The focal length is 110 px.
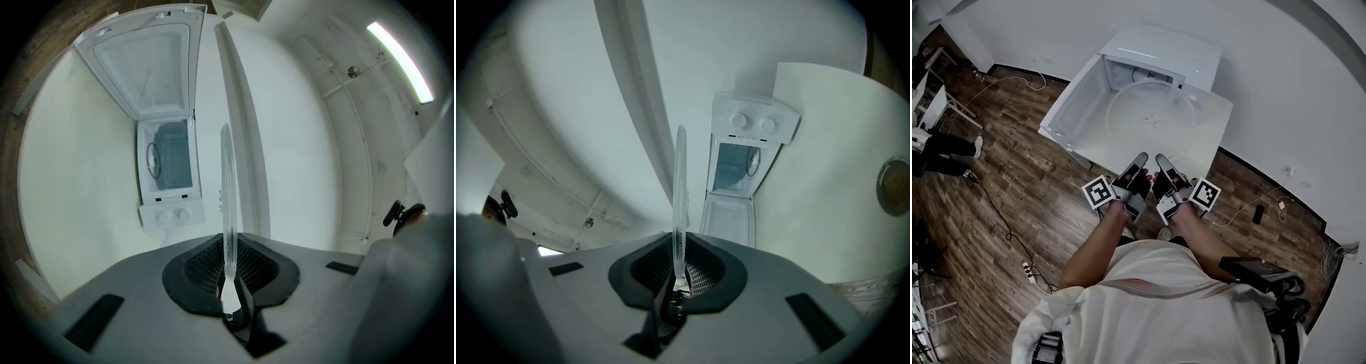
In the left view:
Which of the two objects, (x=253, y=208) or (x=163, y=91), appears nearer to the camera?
(x=163, y=91)

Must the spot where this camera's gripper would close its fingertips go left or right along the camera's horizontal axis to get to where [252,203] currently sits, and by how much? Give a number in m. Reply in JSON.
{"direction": "right", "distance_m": 0.203}

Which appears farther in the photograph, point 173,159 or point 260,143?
point 260,143

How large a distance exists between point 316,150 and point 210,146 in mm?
1161

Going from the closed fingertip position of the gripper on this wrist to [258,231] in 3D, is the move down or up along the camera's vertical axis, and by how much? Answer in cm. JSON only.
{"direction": "down", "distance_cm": 39.4}

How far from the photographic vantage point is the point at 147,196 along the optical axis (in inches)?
14.24

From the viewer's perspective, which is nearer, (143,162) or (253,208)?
(143,162)

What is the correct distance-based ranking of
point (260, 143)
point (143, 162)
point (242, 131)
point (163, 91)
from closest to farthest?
point (163, 91), point (143, 162), point (260, 143), point (242, 131)

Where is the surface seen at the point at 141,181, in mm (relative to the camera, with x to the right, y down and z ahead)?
(-340, -2, 355)

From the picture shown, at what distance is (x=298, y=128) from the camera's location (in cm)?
91.7

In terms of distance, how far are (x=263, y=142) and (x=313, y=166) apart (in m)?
0.695

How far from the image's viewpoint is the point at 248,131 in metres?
0.897

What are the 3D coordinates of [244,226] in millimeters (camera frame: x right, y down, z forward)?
(137, 382, 852)

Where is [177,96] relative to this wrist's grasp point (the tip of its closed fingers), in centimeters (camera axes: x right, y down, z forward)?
(-17.0, -32.8, 16.4)

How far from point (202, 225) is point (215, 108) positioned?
0.969m

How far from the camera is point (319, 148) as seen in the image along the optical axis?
1.030 metres

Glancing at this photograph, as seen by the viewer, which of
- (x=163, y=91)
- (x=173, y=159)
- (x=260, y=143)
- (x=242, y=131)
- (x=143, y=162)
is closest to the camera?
(x=163, y=91)

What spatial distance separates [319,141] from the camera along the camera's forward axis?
1048 millimetres

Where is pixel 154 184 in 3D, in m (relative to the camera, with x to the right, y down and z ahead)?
(-0.348, 0.014, 0.448)

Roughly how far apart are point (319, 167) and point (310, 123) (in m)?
0.523

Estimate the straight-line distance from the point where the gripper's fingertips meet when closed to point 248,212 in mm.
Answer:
802

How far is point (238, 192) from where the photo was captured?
0.850m

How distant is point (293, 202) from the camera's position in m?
0.838

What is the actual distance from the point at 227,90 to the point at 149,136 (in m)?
0.902

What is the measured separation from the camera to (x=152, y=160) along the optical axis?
1.504ft

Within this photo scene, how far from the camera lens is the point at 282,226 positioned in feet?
2.625

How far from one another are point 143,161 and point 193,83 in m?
0.332
